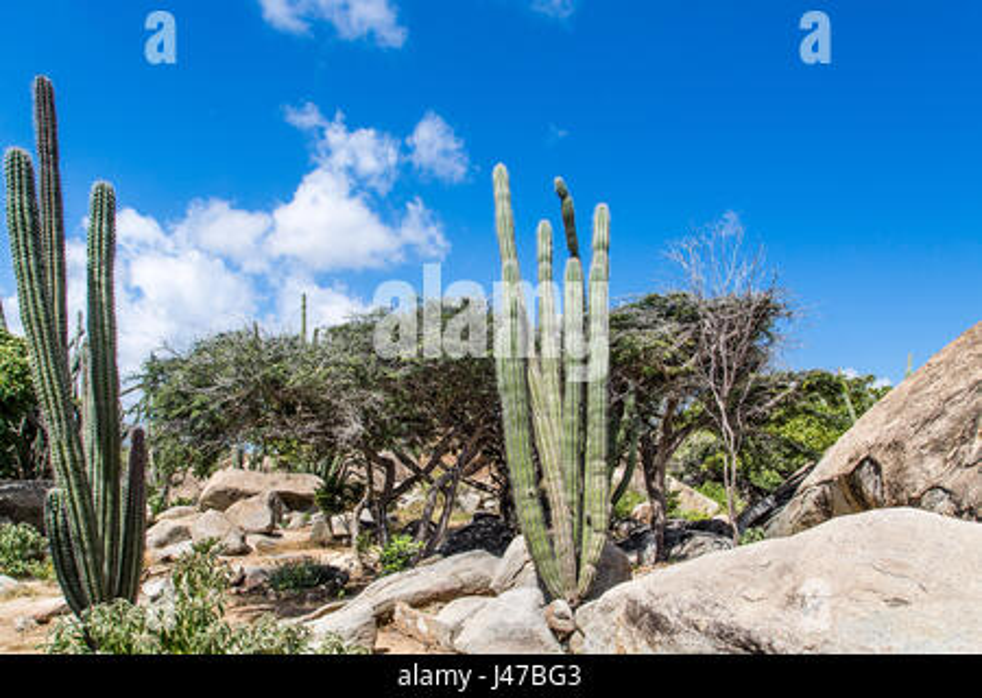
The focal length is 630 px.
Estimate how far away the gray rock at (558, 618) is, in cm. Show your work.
Edges: (560, 599), (560, 636)
Physical size ≈ 36.6 cm
Size in the image = 636 - 599 = 37 px
Distance from the camera = focal length × physical size / size in the image = 630 × 36.6 / 37 = 623.2 cm
